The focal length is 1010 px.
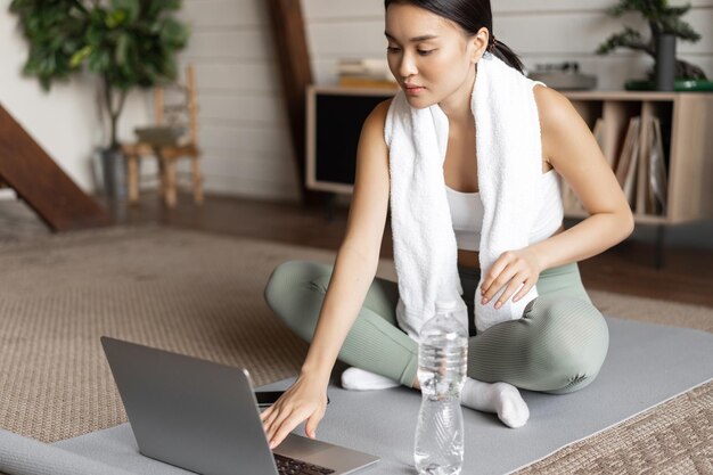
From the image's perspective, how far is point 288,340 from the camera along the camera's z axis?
225 centimetres

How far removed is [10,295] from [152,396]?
1535 mm

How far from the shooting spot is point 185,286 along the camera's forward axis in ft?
9.41

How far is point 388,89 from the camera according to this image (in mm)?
3729

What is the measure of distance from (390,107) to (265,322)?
2.74 feet

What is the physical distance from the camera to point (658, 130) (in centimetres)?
311

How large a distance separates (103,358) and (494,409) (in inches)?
34.8

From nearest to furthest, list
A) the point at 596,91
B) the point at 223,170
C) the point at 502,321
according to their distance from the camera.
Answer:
the point at 502,321 < the point at 596,91 < the point at 223,170

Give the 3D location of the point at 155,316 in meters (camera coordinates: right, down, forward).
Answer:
(-0.50, 0.19, 2.50)

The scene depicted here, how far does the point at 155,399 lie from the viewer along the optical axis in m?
1.36

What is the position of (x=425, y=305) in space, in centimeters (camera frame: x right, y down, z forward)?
(12, 12, 175)

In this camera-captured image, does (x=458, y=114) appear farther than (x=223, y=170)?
No

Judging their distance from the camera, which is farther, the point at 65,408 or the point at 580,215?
the point at 580,215

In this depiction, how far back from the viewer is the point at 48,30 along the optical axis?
4773mm

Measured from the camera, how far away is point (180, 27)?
4.88 meters

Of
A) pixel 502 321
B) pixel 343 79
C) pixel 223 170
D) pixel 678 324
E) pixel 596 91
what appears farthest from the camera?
pixel 223 170

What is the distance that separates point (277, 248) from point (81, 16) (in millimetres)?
2080

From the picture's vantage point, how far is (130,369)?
137cm

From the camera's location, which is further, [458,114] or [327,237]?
[327,237]

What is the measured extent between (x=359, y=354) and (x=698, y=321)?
1021 mm

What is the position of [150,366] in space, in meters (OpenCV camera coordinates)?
(-0.27, 0.17, 1.32)

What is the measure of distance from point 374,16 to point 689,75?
1.47 m

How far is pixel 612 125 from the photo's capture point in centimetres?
323
